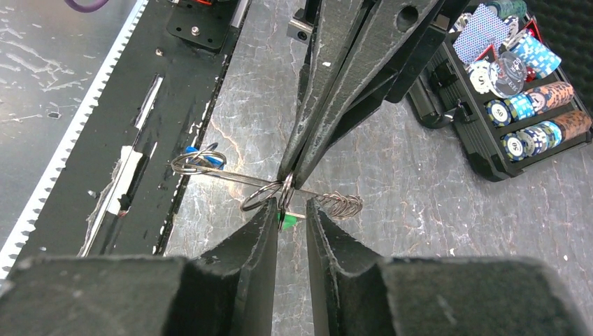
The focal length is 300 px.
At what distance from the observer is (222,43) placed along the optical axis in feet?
1.282

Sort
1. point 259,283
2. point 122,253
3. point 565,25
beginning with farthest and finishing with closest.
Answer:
point 565,25 > point 122,253 > point 259,283

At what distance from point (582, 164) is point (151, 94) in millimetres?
688

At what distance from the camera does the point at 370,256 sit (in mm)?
79

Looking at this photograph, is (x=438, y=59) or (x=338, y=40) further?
(x=438, y=59)

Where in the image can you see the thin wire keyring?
[241,177]

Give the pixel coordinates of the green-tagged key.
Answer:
[289, 221]

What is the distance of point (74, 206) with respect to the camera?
29.8cm

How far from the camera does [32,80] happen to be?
1.053ft

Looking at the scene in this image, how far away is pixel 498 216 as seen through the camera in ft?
1.437

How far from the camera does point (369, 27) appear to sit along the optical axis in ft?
0.381

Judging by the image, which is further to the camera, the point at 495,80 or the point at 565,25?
the point at 565,25

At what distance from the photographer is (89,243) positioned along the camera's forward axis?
0.292 meters

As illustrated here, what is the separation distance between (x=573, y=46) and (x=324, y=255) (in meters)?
0.645

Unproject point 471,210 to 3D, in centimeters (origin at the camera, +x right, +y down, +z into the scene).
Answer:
(25.2, 5.9, 42.9)

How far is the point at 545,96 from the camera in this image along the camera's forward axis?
0.439 meters

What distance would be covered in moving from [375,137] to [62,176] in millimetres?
369

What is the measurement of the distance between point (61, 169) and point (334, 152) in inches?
11.94

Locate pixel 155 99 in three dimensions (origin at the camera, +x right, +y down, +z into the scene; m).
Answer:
(-0.163, -0.081, 0.352)
